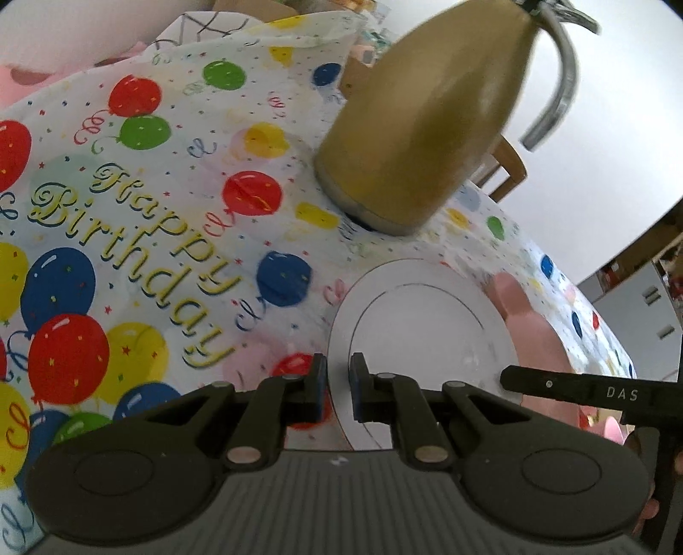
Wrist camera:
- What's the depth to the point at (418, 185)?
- 263 millimeters
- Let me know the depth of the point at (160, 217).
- 171 millimeters
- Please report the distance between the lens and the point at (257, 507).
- 43 millimeters
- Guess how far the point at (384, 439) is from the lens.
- 150 millimeters
